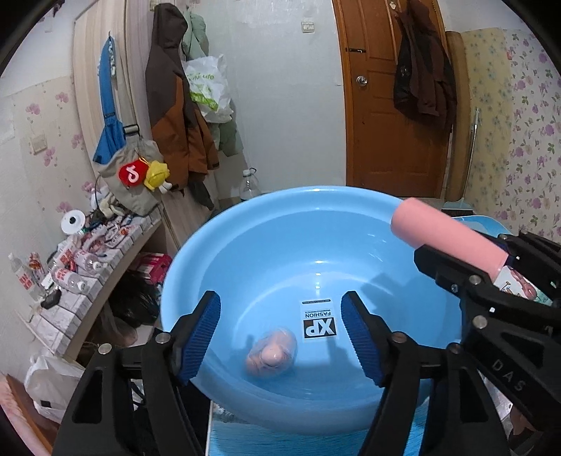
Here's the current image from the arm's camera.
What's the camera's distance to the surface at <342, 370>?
16.2 cm.

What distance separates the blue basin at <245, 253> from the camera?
24.4 cm.

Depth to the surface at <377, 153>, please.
136.1 cm.

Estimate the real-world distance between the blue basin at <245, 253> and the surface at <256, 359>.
11.9 cm.

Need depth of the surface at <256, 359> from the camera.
16.3 cm.

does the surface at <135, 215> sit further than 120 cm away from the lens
No.

